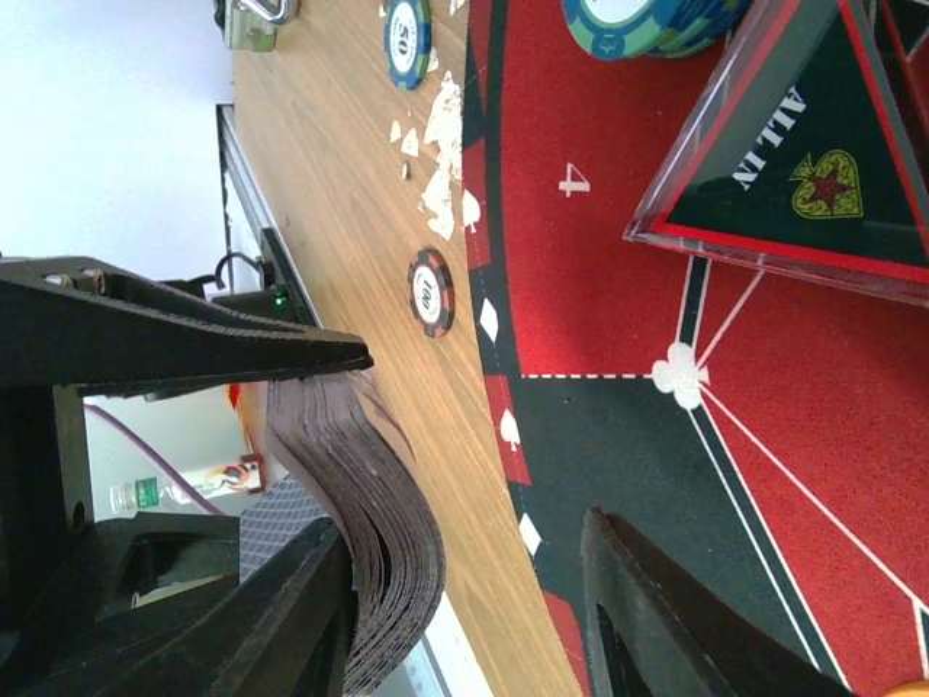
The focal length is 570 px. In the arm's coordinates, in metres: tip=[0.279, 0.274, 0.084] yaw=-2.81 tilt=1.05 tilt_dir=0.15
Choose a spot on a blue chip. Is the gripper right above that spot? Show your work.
Blue chip: at (614, 29)
Going straight down, the gripper lands at: (469, 545)
Offset right in the image ≈ -0.028 m, ignoring height (the point only appears right of the landing spot because of the viewpoint)
Offset up in the image ≈ 0.088 m
Image right, in the arm's axes = (cos(yaw), sin(yaw)) = (cos(-2.81), sin(-2.81)) = (-0.946, -0.326)
Image up, in the arm's axes = (-sin(yaw), cos(yaw)) = (0.326, -0.946)
Move = offset right × image right + offset up × image up = -0.028 × (-0.946, -0.326) + 0.088 × (0.326, -0.946) = (0.055, -0.074) m
New position = tip + move = (0.279, 0.274) + (0.055, -0.074) = (0.334, 0.200) m
Length of the move = √(0.055² + (-0.074)²) = 0.092 m
Lined up (within 0.02 m)? 0.092 ≥ 0.02, so no
